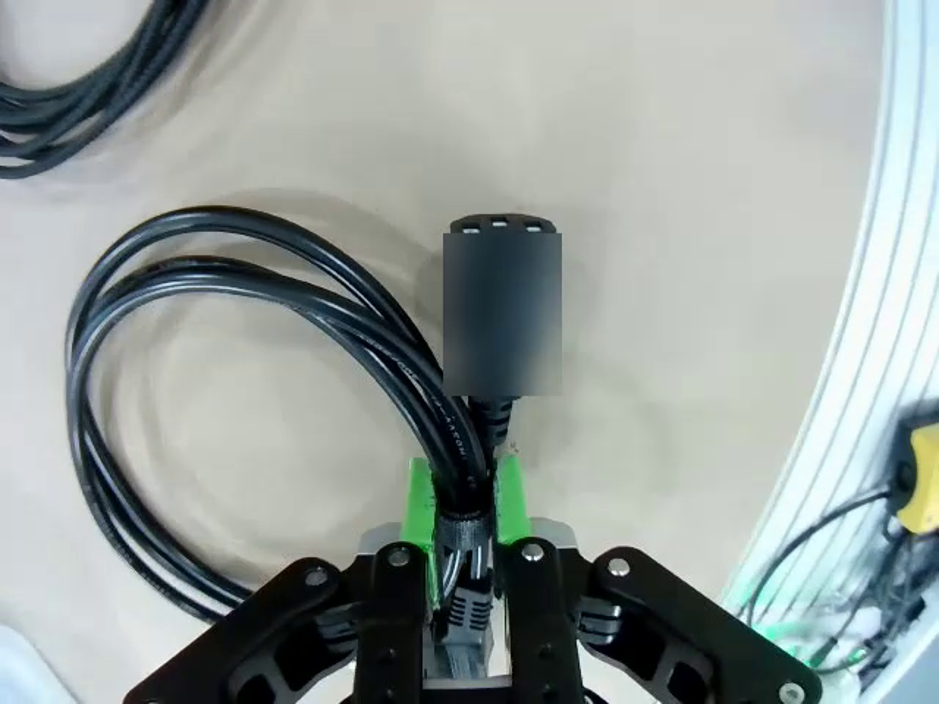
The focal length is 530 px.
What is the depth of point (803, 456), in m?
0.336
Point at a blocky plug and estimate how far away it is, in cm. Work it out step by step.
Position in the image: (503, 316)
Edge pixels: (443, 334), (561, 334)
Apparent size = 561 − 443 = 118 px
True size ≈ 2.6 cm
Depth = focal length × true size / apparent size = 530 × 2.6 / 118 = 11.7 cm
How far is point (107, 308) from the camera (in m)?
0.132
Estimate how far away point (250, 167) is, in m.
0.128
